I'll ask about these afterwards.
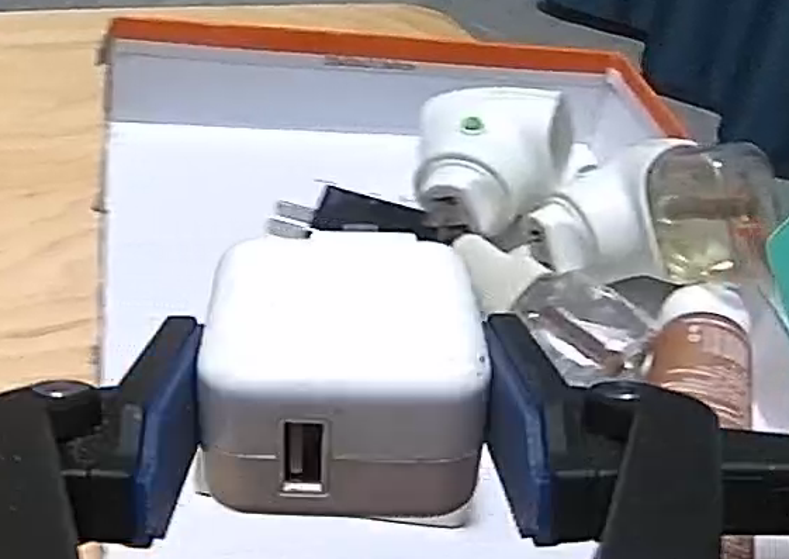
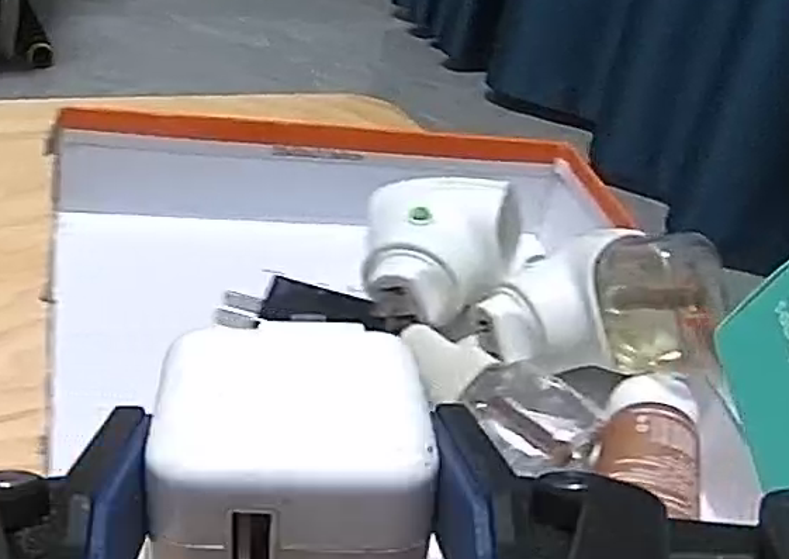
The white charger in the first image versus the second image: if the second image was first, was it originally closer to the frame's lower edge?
yes
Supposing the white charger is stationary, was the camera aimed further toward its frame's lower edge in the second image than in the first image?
no
